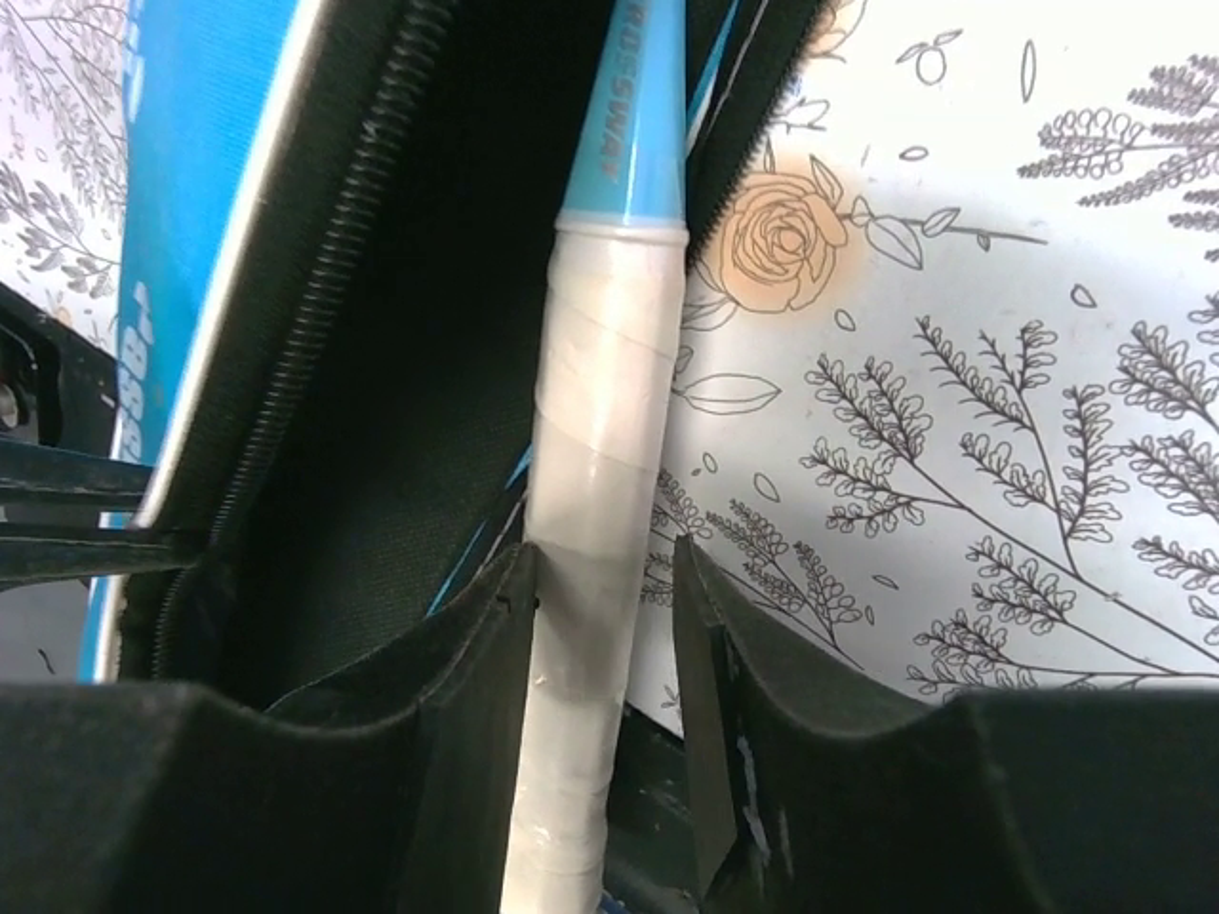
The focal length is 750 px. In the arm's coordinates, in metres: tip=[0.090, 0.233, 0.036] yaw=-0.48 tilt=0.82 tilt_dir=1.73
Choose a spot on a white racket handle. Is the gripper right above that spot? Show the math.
White racket handle: at (612, 332)
Spot straight below the gripper: (604, 560)
Offset right in the image ≈ 0.002 m
Offset up in the image ≈ 0.045 m
Image right, in the arm's axes = (cos(yaw), sin(yaw)) = (cos(-0.48), sin(-0.48)) = (0.887, -0.462)
Image up, in the arm's axes = (-sin(yaw), cos(yaw)) = (0.462, 0.887)
Move = offset right × image right + offset up × image up = 0.002 × (0.887, -0.462) + 0.045 × (0.462, 0.887) = (0.023, 0.039) m
Target = tip + move = (0.090, 0.233) + (0.023, 0.039) = (0.113, 0.272) m
Length of the move = √(0.023² + 0.039²) = 0.045 m
Lined up (within 0.02 m)? 0.045 ≥ 0.02, so no
